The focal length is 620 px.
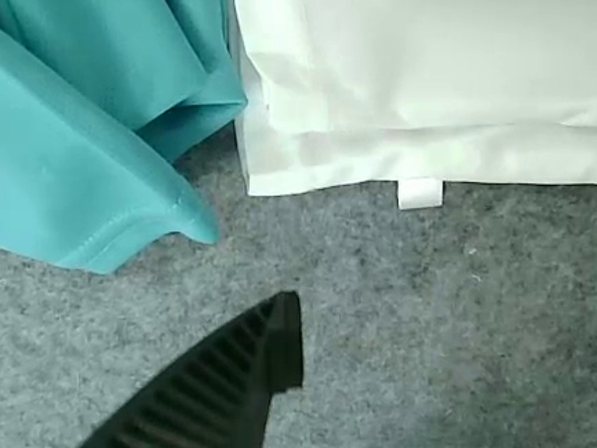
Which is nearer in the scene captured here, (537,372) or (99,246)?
(99,246)

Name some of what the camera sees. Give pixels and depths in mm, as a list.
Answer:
- teal shirt [37,58]: 133 mm

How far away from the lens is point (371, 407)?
22.6 cm

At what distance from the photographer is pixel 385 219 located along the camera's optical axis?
0.200 m

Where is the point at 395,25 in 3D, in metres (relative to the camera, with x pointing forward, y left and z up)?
(0.167, -0.026, 0.054)

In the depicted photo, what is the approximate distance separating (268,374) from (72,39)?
0.082m

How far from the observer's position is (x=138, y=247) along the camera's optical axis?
18.7 centimetres

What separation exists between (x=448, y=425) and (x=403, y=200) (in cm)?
9.1

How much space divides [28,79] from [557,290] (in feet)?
0.556

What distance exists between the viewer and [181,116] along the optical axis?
0.163 meters

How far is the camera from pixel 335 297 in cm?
21.1

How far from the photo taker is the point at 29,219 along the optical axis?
6.61 inches

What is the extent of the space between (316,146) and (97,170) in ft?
0.193

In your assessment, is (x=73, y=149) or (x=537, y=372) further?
(x=537, y=372)

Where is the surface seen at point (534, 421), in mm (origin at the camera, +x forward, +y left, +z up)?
(226, -87, -72)

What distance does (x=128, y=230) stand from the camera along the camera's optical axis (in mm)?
176

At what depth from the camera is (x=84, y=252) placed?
7.27 inches

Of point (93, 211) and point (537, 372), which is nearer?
point (93, 211)
